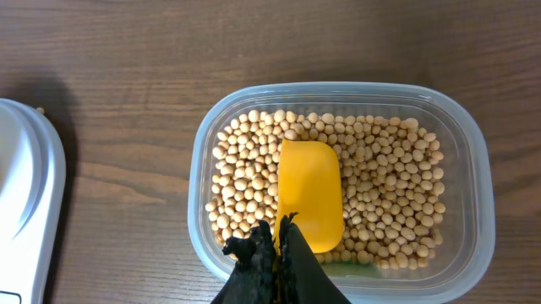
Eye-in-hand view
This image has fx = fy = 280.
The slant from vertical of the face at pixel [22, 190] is 79°.
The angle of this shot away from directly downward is 12°.
